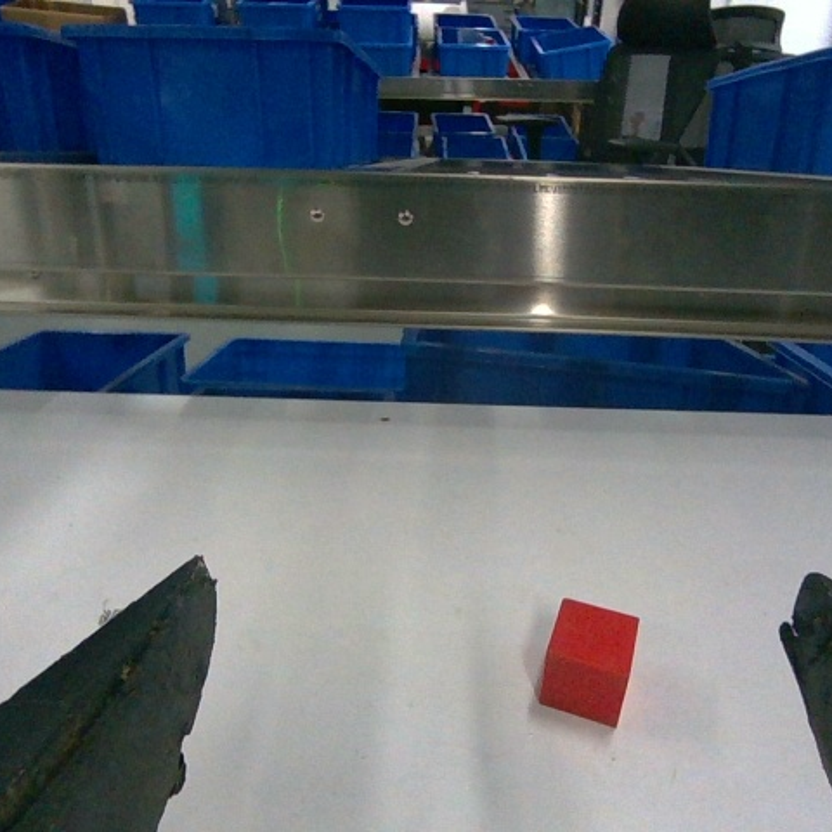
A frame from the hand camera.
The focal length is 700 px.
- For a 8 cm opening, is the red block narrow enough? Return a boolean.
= true
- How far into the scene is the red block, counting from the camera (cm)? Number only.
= 29.1
